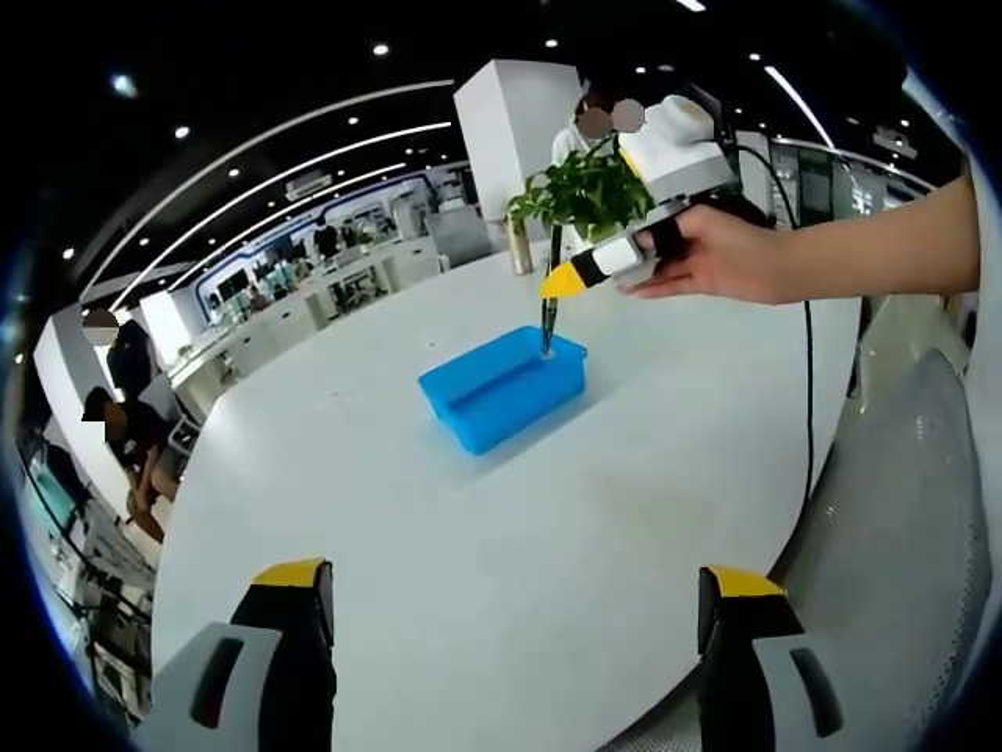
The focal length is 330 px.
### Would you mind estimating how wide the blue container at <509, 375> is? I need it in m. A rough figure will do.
0.18 m

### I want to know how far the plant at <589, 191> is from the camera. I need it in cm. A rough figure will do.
55 cm

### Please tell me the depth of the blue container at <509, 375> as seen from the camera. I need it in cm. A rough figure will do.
44 cm

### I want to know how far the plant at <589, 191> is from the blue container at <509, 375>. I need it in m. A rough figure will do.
0.43 m

